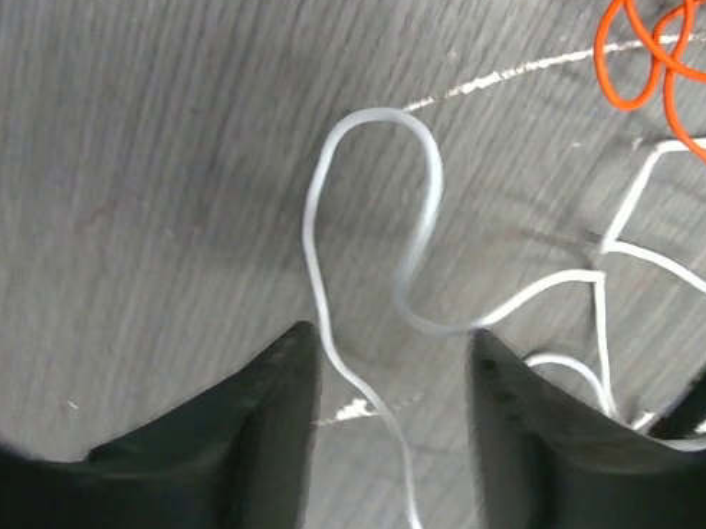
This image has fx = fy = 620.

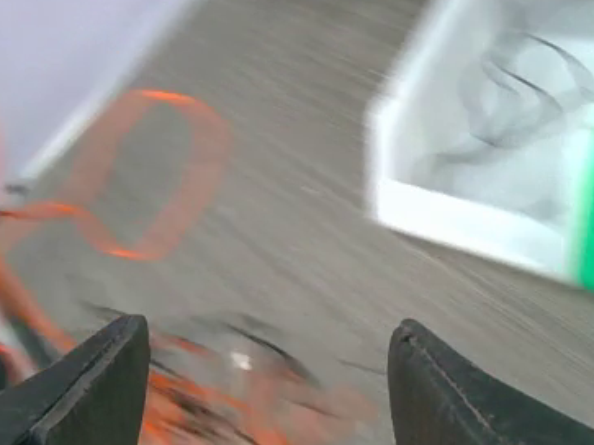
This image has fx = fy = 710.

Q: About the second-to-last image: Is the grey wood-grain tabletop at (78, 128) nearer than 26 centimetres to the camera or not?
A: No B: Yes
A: B
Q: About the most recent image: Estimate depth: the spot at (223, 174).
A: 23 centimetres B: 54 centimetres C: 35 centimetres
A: B
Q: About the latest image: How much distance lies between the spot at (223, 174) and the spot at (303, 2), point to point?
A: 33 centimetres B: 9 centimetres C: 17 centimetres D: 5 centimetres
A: C
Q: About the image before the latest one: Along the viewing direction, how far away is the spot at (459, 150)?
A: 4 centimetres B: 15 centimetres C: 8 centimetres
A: B
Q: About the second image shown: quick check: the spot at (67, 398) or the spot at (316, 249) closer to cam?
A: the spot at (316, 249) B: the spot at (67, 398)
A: B
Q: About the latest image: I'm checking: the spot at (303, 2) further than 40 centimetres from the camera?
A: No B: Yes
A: B
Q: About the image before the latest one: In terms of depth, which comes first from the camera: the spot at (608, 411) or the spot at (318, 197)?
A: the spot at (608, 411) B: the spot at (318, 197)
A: B
